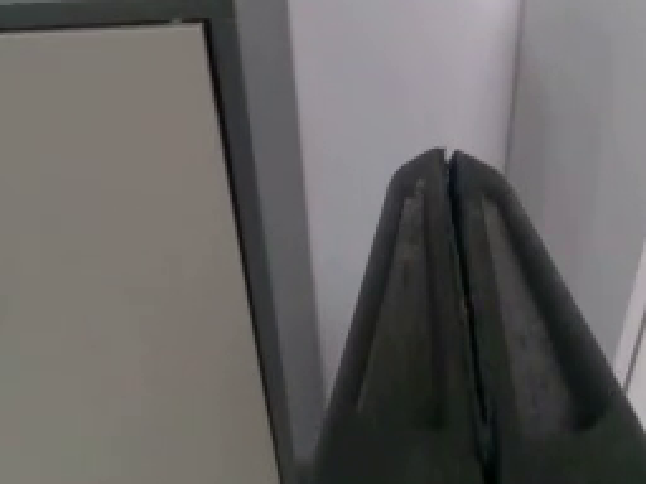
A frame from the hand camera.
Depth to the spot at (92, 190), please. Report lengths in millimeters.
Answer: 339
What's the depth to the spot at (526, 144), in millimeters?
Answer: 584
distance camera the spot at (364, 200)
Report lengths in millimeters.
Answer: 692
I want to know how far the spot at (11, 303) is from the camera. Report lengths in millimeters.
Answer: 385
